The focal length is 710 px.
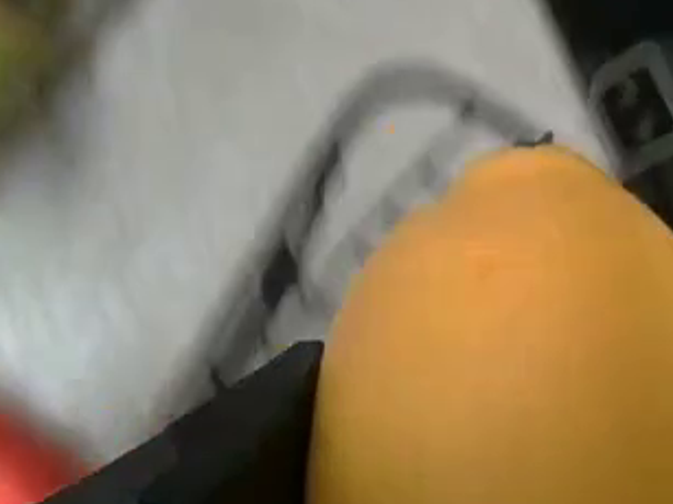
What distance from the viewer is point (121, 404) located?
259mm

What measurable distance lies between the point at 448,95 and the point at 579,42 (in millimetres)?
85

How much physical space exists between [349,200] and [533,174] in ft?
0.695

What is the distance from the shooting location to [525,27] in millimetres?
346

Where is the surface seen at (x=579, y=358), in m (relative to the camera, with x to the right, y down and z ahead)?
(0.026, 0.011, 0.072)

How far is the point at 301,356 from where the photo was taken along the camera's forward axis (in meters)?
0.103

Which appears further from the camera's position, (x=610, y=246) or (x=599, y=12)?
(x=599, y=12)

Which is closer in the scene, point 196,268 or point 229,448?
point 229,448

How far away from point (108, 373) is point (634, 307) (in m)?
0.219

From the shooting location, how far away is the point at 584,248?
7.9 centimetres

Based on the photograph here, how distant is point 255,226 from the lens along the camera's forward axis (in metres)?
0.287

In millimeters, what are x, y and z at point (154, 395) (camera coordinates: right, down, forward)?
(-63, 51, 262)

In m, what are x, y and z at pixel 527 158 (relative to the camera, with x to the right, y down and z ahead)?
(0.026, -0.013, 0.093)

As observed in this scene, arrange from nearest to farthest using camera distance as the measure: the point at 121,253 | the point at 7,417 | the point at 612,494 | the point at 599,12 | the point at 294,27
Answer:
the point at 612,494, the point at 7,417, the point at 121,253, the point at 294,27, the point at 599,12

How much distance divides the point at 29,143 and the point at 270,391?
0.711 ft

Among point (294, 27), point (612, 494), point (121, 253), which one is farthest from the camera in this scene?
point (294, 27)

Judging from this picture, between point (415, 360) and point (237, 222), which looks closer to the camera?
point (415, 360)

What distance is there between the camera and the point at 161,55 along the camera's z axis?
294 mm

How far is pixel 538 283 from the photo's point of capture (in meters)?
0.076

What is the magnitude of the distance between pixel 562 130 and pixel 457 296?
0.284m

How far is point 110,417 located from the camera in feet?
0.844

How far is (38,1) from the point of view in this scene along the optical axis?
0.268m

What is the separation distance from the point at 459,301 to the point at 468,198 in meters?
0.017
